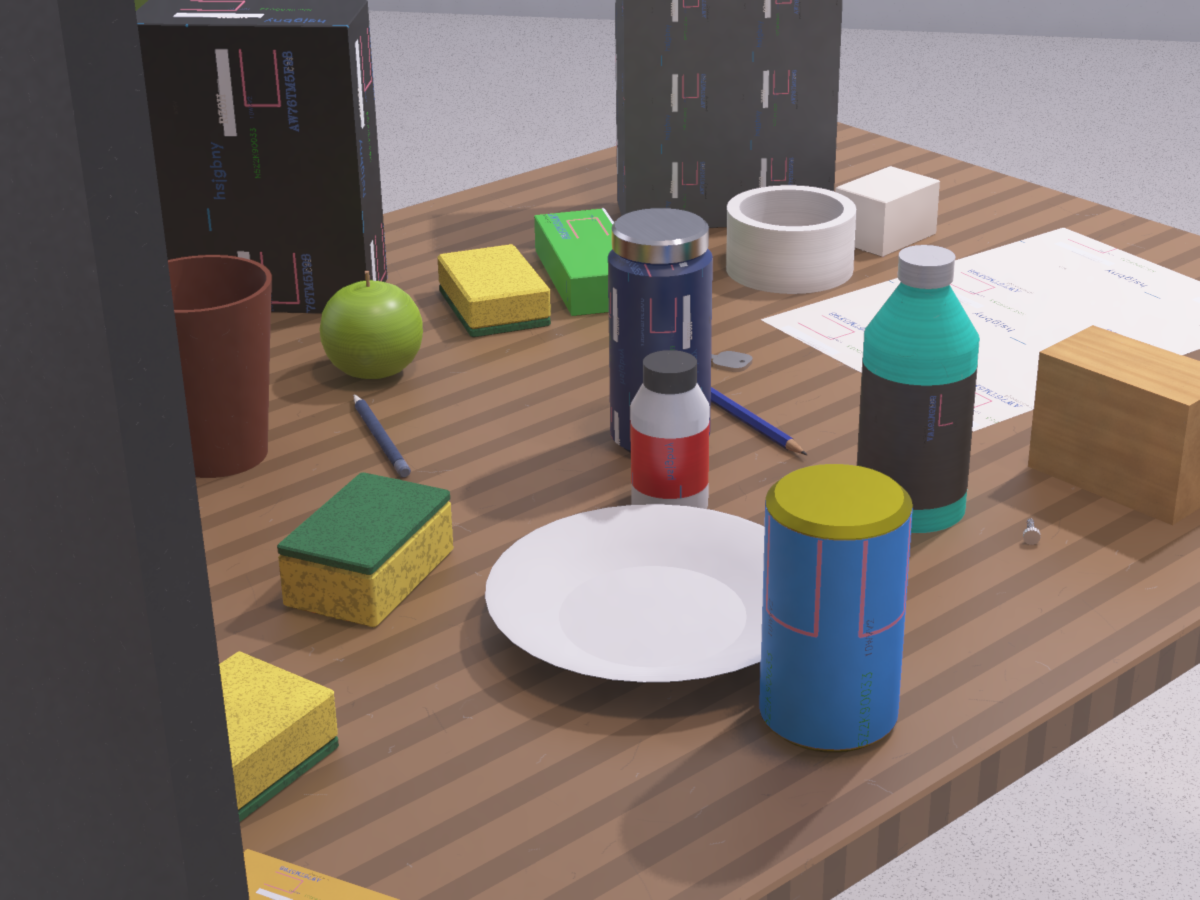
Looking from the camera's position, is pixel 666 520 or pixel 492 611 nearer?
pixel 492 611

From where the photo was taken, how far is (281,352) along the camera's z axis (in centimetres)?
130.6

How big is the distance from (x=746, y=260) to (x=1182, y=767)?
0.94 metres

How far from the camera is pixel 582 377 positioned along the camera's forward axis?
1264mm

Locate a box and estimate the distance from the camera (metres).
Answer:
(268,139), 1.305 metres

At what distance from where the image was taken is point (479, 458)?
1.17 metres

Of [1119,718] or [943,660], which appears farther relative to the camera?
[1119,718]

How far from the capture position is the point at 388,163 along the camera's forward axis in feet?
12.29

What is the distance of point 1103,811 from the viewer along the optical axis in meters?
1.96

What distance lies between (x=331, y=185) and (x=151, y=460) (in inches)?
32.13

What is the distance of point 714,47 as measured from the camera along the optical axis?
1432 mm

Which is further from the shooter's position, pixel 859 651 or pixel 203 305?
pixel 203 305

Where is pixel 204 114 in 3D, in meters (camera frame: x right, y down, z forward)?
(-0.267, -0.226, 1.301)

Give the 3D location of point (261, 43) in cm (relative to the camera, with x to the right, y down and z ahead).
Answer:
(-22.4, -26.9, 127.5)

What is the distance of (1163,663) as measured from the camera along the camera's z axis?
0.98 metres

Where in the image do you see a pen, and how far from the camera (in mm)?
(382, 438), 1175 mm

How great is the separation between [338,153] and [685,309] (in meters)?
0.32

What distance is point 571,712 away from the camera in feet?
3.06

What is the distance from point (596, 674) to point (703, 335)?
27.9cm
